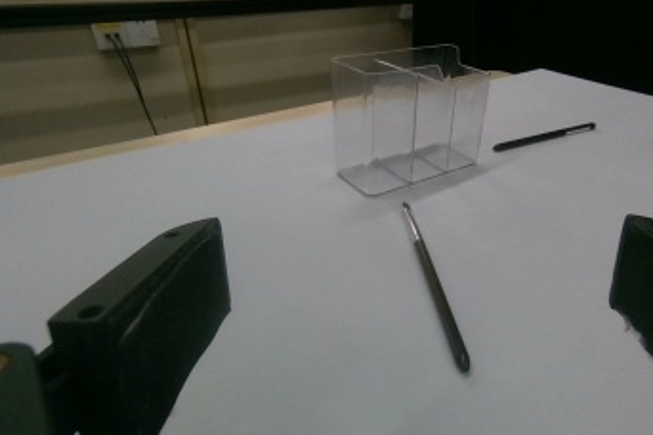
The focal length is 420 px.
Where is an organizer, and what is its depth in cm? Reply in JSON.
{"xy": [409, 96], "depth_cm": 31.2}
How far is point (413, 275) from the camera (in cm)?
26.0
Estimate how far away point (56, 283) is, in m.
0.25
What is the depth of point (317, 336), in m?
0.22
